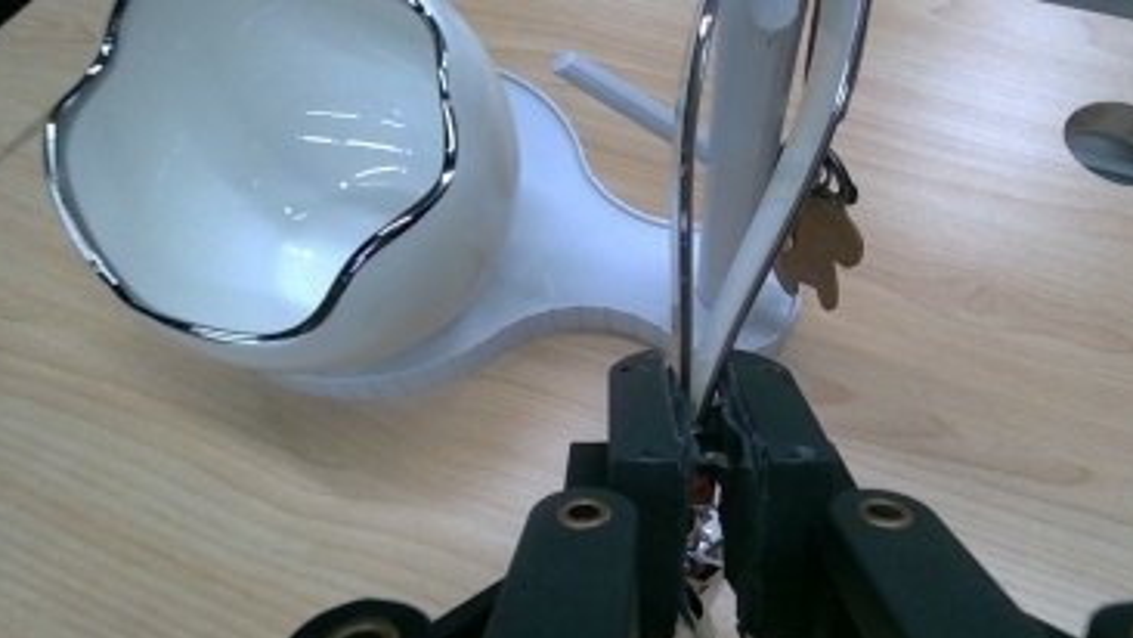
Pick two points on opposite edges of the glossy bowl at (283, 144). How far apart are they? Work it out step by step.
Real span ≈ 13.4 cm
Opposite edges: (51, 187), (515, 187)
Span in the image = 515 - 51 = 464 px
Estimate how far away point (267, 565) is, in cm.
22.5
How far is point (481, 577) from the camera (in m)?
0.222
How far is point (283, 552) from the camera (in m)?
0.227
